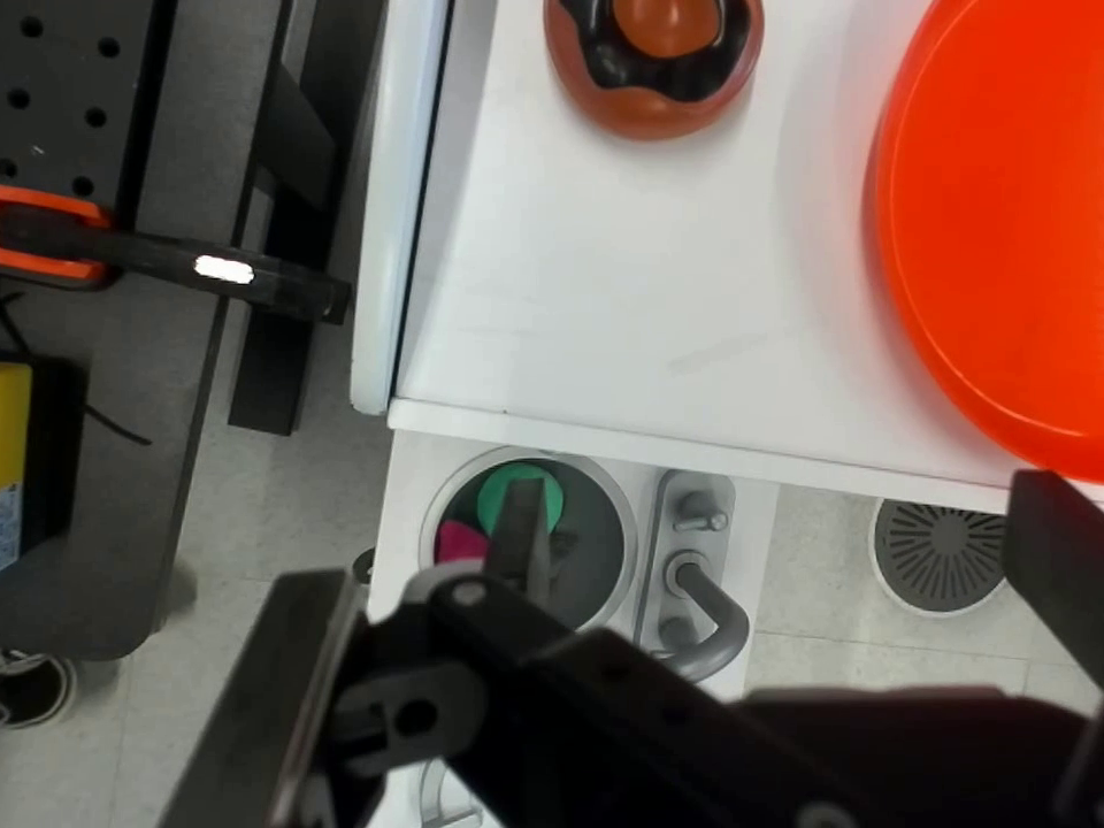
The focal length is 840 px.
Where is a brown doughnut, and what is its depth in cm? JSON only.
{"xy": [652, 55], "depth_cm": 22.0}
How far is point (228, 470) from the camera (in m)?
1.01
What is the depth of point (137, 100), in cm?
30.8
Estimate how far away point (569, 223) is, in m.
0.25
